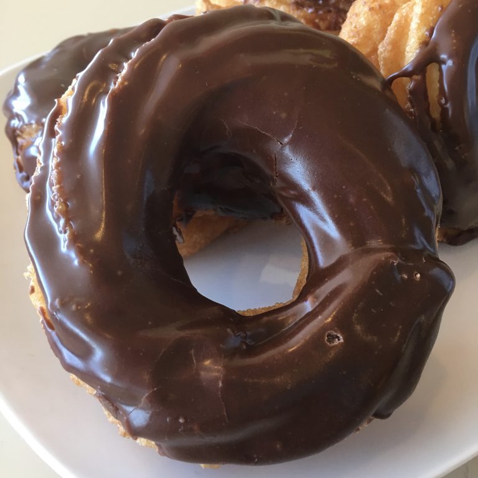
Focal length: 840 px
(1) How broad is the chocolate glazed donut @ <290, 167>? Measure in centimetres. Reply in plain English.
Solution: A gripper closing on the chocolate glazed donut @ <290, 167> needs an opening of about 9.0 cm.
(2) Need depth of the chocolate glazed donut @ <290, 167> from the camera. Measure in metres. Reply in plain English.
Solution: Relative to the camera, the chocolate glazed donut @ <290, 167> sits at a depth of 0.172 m.
